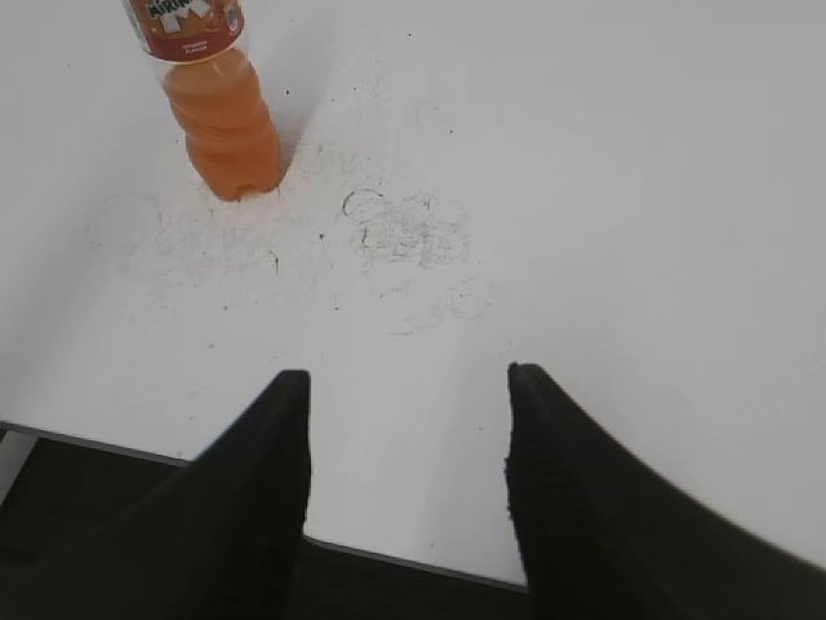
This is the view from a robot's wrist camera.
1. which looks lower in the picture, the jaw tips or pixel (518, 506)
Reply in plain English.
Pixel (518, 506) is lower in the picture.
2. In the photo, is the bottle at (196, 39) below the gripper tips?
No.
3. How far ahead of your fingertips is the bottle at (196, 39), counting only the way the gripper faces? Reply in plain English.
To be level with the bottle at (196, 39), the gripper must still advance 24.0 cm.
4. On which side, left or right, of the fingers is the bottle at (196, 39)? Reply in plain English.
The lateral correction needed for the bottle at (196, 39) is to the left.
